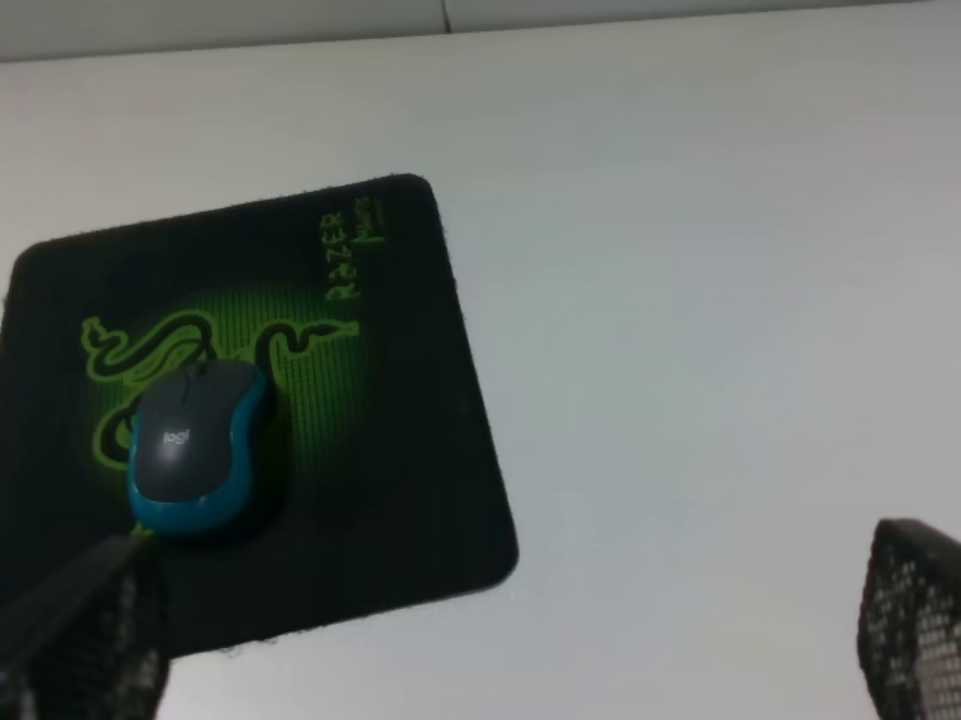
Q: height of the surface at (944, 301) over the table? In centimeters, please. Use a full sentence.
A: Relative to the table, the height of the surface at (944, 301) is 0.0 centimetres.
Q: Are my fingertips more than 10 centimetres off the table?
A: Yes.
